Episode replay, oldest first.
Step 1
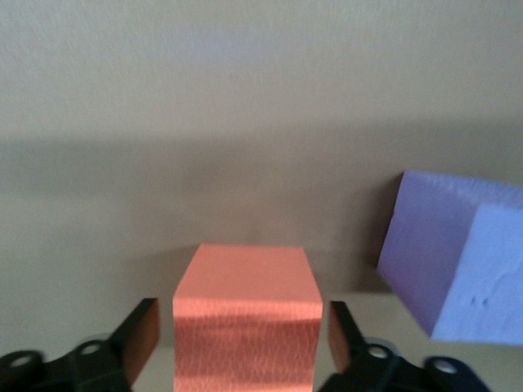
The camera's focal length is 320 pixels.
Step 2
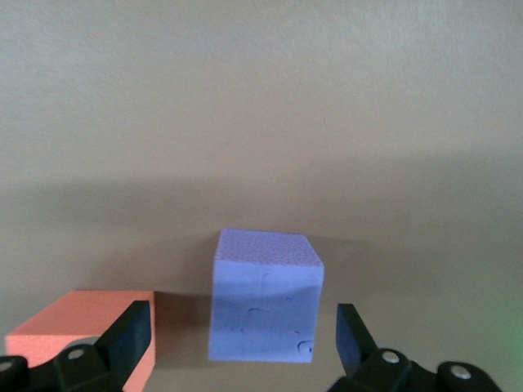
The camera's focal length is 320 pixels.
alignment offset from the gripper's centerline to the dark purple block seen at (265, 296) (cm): right: 1.1 / up: 1.0
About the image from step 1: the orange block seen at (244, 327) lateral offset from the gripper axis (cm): right: 0.3
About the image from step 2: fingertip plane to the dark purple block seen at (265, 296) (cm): 0.6
